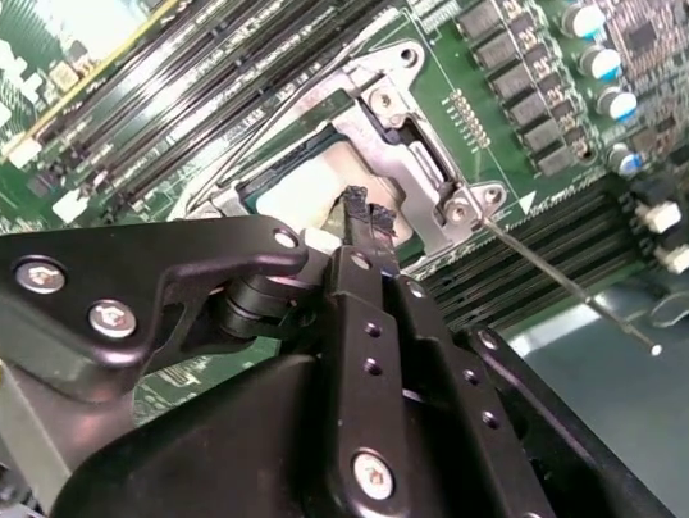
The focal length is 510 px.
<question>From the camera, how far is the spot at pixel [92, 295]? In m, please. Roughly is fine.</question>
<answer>The depth is 0.07 m.</answer>
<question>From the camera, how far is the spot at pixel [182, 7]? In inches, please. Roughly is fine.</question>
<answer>Estimated at 5 in.</answer>
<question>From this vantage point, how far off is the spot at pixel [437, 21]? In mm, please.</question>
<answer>146 mm or so.</answer>
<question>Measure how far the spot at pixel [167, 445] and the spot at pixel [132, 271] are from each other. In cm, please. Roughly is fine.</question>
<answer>Straight line: 3 cm.</answer>
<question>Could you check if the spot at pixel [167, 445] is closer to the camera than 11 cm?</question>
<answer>Yes.</answer>
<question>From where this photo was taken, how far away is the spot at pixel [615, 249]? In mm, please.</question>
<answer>Roughly 186 mm.</answer>
